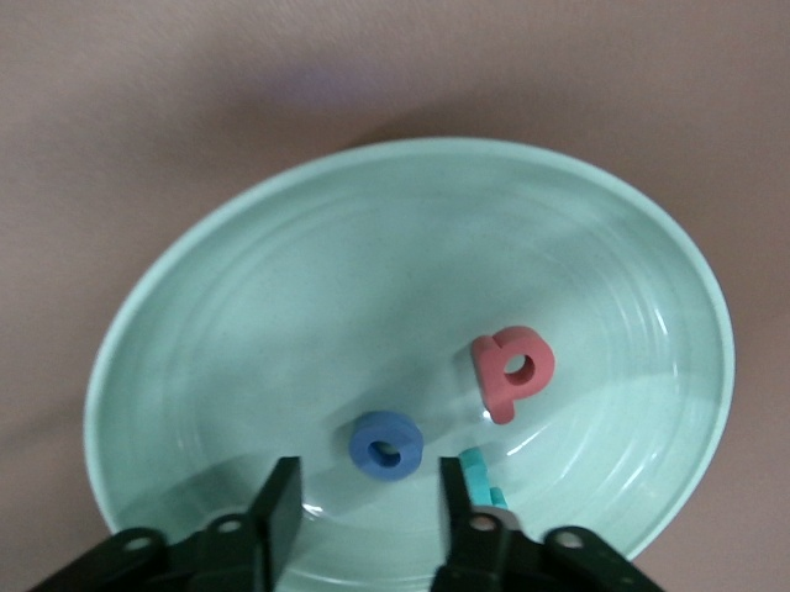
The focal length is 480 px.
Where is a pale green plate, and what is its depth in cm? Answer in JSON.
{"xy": [330, 299], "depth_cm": 14.5}
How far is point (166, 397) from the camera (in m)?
0.14
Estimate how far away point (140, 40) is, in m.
0.11
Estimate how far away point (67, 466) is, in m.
0.16
